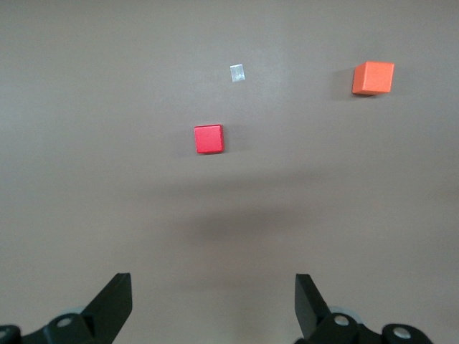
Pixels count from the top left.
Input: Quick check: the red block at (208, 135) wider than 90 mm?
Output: no
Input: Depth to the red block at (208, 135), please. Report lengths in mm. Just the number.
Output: 507
